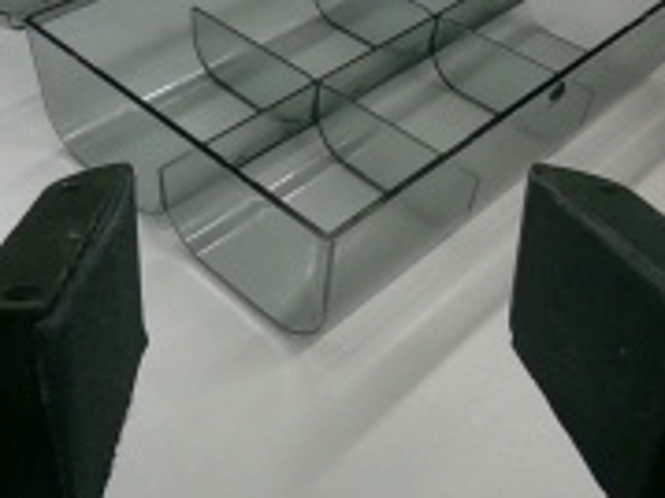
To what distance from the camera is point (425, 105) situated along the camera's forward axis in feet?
0.931

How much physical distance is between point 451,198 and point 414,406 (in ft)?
0.186

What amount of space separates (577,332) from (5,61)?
0.848 ft

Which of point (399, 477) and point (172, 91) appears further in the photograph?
point (172, 91)

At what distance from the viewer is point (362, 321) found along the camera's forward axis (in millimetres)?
218

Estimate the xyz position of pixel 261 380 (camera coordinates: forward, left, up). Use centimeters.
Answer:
(20.2, 1.8, -3.3)

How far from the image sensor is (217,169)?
0.193 m

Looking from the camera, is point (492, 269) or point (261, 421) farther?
point (492, 269)

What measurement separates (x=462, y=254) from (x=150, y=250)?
0.297 feet

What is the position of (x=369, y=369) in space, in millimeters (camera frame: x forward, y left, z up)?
(207, -9, -31)

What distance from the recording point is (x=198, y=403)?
0.646 feet

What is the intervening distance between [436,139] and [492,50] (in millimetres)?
58

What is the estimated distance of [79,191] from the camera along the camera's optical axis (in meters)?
0.099

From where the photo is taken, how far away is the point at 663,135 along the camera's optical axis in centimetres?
28.4

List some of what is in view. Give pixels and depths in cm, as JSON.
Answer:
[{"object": "box", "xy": [332, 247], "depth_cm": 17.7}]

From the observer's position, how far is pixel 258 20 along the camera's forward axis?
11.90 inches

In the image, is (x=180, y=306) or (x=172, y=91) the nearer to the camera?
(x=180, y=306)

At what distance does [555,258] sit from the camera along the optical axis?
4.03 inches
